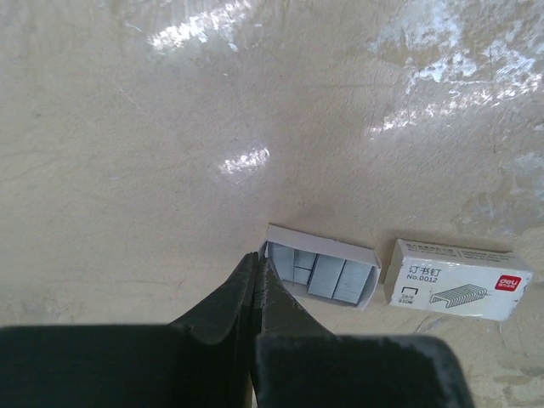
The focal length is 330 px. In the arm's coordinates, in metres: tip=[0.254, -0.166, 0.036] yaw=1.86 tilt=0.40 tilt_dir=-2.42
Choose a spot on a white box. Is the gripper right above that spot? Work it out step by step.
White box: at (437, 278)
Going straight down, the gripper lands at: (265, 243)
Error right in the picture ~ 0.079 m
Error up in the picture ~ -0.004 m
Picture right, in the arm's axes = (cos(yaw), sin(yaw)) = (cos(1.86), sin(1.86)) = (-0.285, 0.958)
Picture up, in the arm's axes = (-sin(yaw), cos(yaw)) = (-0.958, -0.285)
Move = error right * picture right + error up * picture up = 0.079 * (-0.285, 0.958) + (-0.004) * (-0.958, -0.285) = (-0.019, 0.077) m
Goal = tip + move = (0.254, -0.166) + (-0.019, 0.077) = (0.235, -0.089) m
Distance to move = sqrt((-0.019)**2 + 0.077**2) = 0.079 m
Lined up (within 0.02 m)? 0.079 >= 0.02, so no
